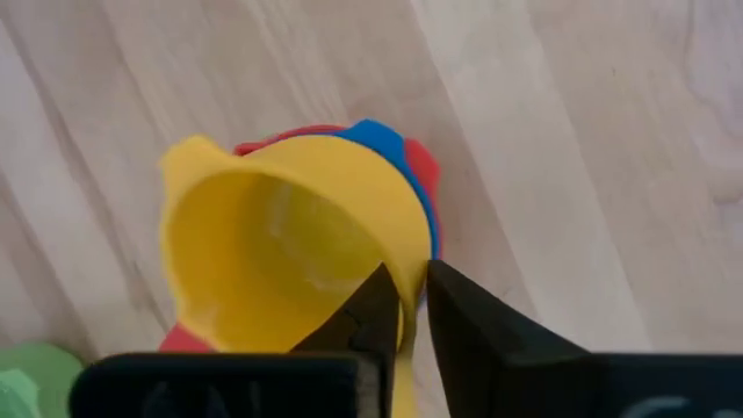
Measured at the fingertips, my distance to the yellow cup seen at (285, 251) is 2in.
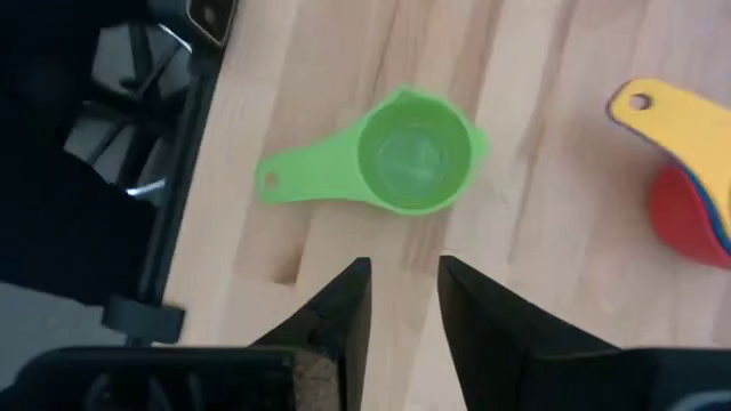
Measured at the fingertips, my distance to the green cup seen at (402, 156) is 6in.
